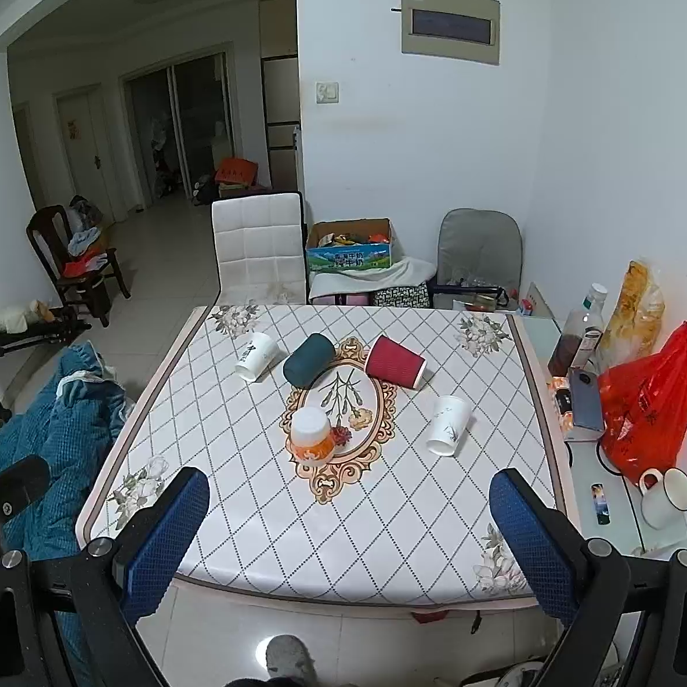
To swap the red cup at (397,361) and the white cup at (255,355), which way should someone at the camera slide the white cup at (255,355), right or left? Right.
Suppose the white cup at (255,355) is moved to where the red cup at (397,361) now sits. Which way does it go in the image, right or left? Right.
